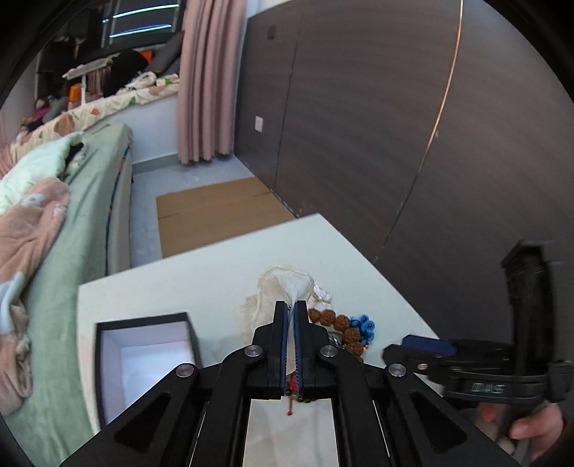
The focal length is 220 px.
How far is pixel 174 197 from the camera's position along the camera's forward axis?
1.177 meters

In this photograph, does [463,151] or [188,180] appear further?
[188,180]

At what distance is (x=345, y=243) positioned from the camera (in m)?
0.368

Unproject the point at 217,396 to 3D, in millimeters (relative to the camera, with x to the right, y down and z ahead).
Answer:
(-22, 45, 55)

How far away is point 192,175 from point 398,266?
1396 mm

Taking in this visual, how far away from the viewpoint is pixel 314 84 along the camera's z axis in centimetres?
73.9

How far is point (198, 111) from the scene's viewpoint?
3.904ft

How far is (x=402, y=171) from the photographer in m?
0.577

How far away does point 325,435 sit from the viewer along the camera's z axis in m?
0.160

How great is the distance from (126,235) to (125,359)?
73.1 centimetres

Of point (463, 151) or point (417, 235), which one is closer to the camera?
point (463, 151)

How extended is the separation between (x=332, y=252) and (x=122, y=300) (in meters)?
0.322

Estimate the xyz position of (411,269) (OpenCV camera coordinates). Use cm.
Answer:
(40.3, 6.6, 64.4)

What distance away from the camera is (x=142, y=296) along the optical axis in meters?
0.242

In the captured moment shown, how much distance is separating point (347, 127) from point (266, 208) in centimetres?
64.1

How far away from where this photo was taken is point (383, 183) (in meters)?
0.653

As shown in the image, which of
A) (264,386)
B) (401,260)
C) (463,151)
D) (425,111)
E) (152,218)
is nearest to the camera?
(264,386)
